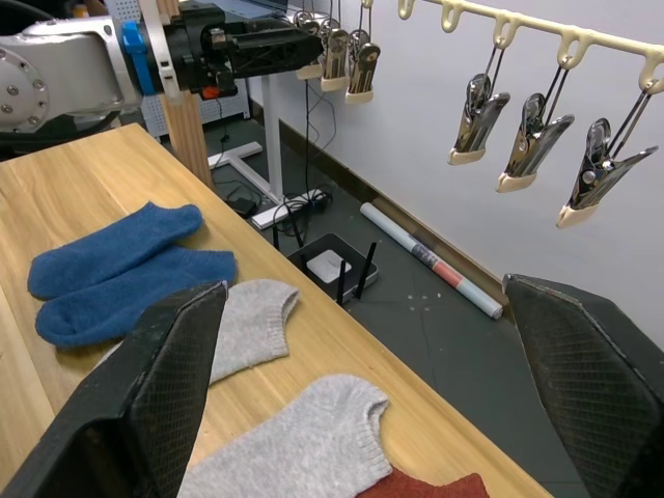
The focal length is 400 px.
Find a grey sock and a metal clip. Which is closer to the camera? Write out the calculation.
Grey sock: pixel (319, 450), depth ≈ 29.5 cm
Metal clip: pixel (482, 108), depth ≈ 24.9 cm
Comparison: 24.9 < 29.5
Closer to the camera: metal clip
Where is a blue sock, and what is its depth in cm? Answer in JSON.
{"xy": [95, 258], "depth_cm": 43.6}
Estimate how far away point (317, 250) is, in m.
1.25
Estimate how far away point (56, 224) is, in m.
0.49
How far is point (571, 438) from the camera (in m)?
0.08
